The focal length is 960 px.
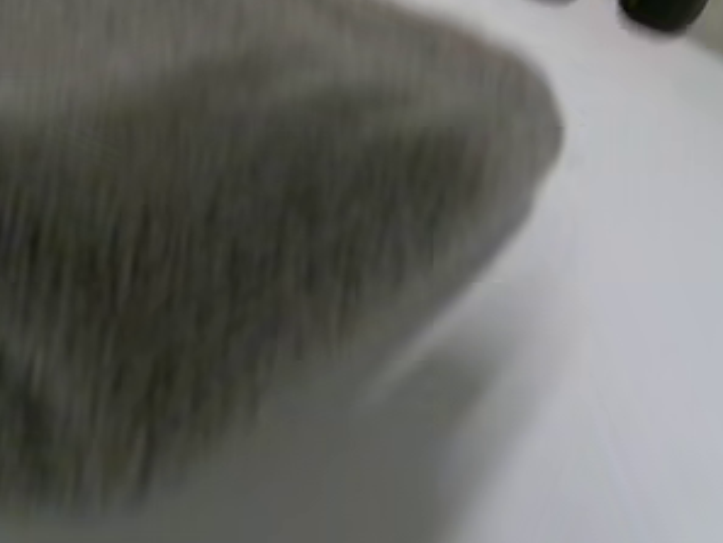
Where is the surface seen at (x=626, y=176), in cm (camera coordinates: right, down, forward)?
(13.6, -5.0, 51.1)

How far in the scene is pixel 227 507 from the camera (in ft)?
1.01

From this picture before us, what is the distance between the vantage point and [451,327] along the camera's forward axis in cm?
40.1

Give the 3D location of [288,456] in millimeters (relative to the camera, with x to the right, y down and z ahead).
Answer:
(-26, 63, 330)

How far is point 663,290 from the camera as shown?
0.46 m

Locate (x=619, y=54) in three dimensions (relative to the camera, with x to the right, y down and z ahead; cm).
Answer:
(15.3, -13.0, 58.8)

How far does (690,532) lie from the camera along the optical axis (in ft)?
1.22

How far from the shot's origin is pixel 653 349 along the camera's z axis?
43.2 cm

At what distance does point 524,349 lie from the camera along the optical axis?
0.41 meters

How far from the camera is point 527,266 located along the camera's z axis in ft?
1.45

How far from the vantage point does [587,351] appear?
0.42 metres

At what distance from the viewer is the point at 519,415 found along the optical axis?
38.2cm
